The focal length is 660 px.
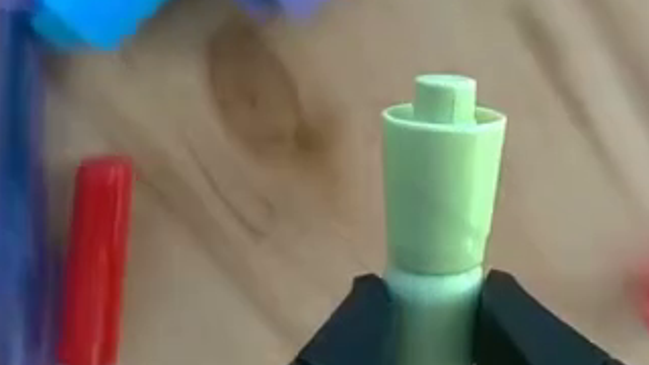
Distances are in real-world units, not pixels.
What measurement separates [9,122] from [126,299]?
0.043 m

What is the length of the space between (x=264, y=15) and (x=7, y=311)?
0.079m

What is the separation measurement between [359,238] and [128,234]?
49 millimetres

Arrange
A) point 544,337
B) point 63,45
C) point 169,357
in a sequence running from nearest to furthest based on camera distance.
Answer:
1. point 544,337
2. point 63,45
3. point 169,357

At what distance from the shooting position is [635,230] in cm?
14.5

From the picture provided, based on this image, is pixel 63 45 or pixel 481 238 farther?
pixel 63 45

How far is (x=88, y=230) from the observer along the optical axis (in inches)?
5.31

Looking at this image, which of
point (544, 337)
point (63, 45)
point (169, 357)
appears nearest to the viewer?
point (544, 337)

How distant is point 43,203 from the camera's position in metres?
0.137

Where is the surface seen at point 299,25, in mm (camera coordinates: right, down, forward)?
(-5, -31, 132)

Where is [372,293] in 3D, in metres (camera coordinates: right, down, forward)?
(0.007, 0.016, 0.096)

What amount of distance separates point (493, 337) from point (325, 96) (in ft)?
0.224

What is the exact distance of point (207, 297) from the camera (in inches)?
5.74

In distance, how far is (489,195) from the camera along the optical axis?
0.096 metres

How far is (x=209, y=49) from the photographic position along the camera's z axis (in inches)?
5.23

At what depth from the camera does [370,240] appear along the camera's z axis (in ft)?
0.472

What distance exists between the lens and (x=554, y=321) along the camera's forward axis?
0.083 meters

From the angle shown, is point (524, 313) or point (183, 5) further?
point (183, 5)

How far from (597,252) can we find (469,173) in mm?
71

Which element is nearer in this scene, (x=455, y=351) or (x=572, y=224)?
(x=455, y=351)

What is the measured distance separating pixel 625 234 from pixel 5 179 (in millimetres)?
132

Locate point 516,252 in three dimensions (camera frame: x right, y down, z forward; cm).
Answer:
(4.4, 1.6, 14.6)

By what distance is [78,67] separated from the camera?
133 mm
